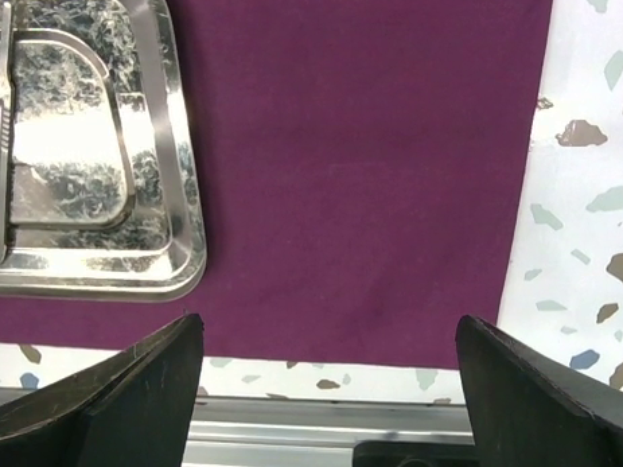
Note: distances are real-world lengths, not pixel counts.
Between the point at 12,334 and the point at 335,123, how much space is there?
233 mm

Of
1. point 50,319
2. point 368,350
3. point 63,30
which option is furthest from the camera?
point 50,319

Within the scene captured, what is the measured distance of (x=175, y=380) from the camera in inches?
4.82

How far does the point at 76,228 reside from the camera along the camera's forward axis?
27.3 cm

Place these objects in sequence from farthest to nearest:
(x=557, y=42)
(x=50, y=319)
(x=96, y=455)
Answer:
(x=50, y=319) → (x=557, y=42) → (x=96, y=455)

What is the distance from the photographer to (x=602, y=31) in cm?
19.6

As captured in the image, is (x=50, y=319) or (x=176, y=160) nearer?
(x=176, y=160)

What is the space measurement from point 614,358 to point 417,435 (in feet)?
0.39

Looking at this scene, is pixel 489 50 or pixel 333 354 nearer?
pixel 489 50

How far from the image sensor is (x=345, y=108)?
0.23 m

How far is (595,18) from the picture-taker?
0.638 feet

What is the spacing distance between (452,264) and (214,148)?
12.4 cm

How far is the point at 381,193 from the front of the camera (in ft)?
0.79

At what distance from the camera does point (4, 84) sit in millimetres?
243

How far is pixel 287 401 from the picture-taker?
31.4cm

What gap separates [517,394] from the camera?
98 millimetres

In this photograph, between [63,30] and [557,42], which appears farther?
[63,30]

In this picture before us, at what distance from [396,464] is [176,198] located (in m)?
0.20

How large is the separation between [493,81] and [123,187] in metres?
0.17

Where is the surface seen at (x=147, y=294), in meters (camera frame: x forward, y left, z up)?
(0.279, 0.086, -0.032)

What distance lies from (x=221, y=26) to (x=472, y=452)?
268mm

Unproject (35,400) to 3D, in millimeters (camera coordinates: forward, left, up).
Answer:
(86, 45, -27)

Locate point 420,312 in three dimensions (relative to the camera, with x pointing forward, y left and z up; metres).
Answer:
(0.267, -0.056, -0.041)
